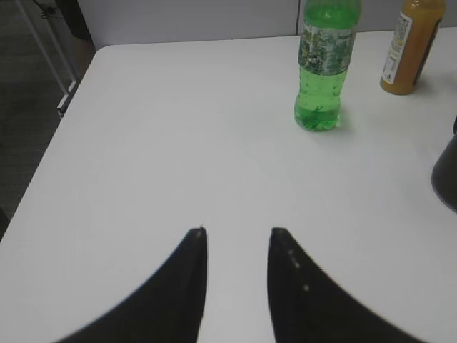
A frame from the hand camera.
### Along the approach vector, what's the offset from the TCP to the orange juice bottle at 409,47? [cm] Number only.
38.4

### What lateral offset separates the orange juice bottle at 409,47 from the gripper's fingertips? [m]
right by 0.228

